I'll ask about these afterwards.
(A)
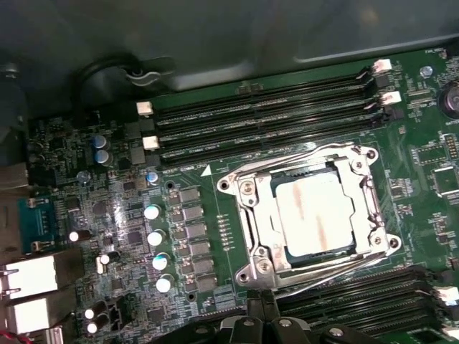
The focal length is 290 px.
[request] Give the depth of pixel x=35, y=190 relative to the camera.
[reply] 0.157 m
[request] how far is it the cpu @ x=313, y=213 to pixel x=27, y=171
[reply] 0.156 m
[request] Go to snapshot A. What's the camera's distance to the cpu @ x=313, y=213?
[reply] 0.165 m
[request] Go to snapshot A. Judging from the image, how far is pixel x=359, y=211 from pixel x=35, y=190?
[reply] 0.186 m
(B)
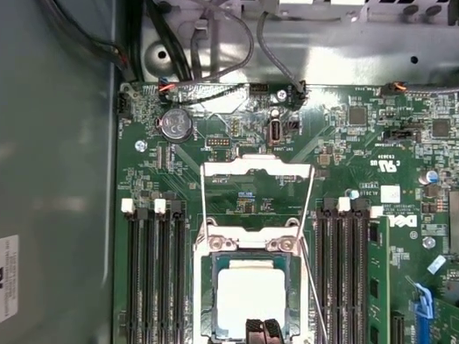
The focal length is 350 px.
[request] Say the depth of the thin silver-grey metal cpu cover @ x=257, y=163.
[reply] 0.231 m
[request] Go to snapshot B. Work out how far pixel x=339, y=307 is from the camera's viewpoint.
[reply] 0.223 m
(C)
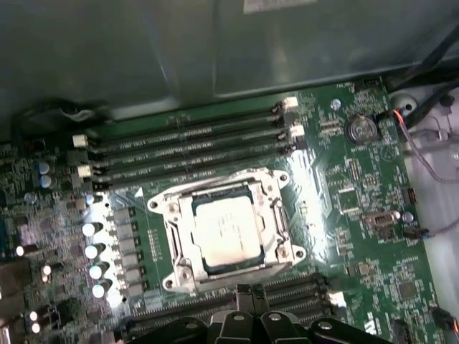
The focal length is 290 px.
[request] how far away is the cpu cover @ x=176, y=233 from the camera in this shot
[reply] 0.195 m
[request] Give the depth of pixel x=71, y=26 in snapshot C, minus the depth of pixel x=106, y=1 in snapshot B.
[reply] -0.121 m
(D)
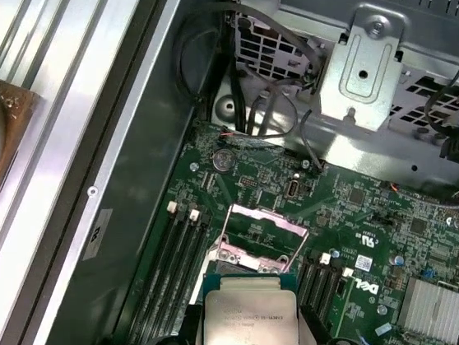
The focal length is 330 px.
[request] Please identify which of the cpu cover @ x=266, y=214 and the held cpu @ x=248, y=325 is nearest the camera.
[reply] The held cpu
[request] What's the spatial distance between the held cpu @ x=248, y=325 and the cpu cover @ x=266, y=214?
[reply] 0.147 m
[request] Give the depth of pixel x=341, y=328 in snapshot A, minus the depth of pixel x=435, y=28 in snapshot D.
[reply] -0.117 m
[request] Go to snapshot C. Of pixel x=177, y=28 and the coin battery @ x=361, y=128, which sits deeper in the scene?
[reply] The coin battery @ x=361, y=128
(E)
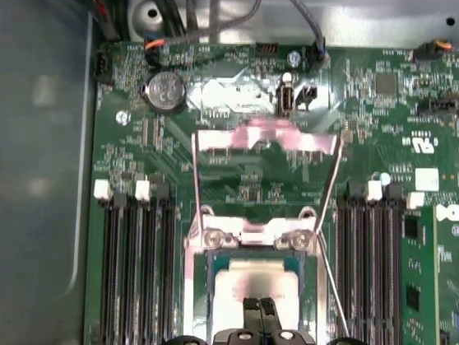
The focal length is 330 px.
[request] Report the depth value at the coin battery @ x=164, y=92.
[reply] 0.176 m
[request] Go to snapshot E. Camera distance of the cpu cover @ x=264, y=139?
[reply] 0.175 m
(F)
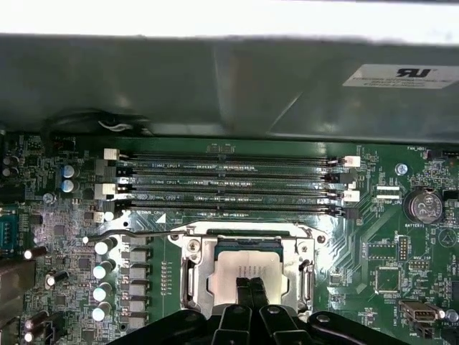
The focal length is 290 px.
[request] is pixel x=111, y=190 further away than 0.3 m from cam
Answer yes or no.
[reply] No
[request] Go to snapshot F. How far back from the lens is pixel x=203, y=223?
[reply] 0.182 m
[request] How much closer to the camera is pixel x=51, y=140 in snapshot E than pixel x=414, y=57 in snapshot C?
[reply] 0.056 m
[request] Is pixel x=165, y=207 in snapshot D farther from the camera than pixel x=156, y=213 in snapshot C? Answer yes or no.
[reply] Yes
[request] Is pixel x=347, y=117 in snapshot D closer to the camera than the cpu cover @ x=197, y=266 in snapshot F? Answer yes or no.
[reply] No
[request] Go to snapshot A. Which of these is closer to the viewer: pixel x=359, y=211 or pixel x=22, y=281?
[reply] Pixel x=22, y=281
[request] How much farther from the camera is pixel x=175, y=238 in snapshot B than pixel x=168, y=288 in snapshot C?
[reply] 0.030 m
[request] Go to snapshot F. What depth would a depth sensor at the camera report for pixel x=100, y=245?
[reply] 0.175 m
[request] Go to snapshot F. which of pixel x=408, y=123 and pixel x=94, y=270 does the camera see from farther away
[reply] Pixel x=94, y=270
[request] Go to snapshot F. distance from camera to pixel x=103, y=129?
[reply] 0.174 m
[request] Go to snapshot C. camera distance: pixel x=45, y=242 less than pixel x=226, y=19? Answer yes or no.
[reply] No
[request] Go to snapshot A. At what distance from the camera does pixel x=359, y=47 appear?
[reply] 0.174 m
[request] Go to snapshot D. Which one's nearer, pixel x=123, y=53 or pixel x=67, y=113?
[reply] Pixel x=123, y=53
